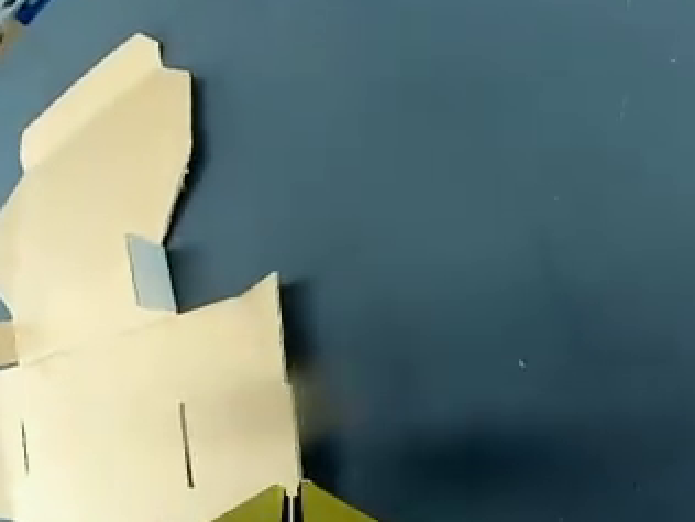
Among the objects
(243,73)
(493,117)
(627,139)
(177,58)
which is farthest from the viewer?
(177,58)

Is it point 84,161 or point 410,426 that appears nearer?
point 410,426

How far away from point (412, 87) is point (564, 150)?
7.2 cm

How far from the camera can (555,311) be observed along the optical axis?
15.5cm

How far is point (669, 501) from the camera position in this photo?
0.120 m

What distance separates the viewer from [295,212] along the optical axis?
0.209 meters

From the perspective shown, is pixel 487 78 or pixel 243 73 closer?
pixel 487 78

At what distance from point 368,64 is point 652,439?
19.7 centimetres

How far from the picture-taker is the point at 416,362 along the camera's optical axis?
17.2 centimetres

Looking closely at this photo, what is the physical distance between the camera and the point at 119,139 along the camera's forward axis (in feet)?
0.922

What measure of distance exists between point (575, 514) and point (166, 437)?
197 millimetres

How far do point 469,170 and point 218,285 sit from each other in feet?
0.420

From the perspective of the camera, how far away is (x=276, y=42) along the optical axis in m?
0.237

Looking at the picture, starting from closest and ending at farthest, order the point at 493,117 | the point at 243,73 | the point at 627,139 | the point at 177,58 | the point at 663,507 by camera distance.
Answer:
the point at 663,507, the point at 627,139, the point at 493,117, the point at 243,73, the point at 177,58

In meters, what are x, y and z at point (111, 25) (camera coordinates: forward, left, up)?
(0.334, 0.198, 0.216)

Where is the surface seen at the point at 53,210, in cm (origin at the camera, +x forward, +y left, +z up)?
(30.6, 22.4, 4.6)

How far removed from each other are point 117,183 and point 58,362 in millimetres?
131

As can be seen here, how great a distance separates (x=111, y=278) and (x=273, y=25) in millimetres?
180

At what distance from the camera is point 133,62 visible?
293 millimetres

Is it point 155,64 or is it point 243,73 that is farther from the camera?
point 155,64

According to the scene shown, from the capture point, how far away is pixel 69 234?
0.289m

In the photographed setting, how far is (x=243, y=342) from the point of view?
0.675 ft

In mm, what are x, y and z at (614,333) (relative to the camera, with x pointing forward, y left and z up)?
(144, -95, -22)
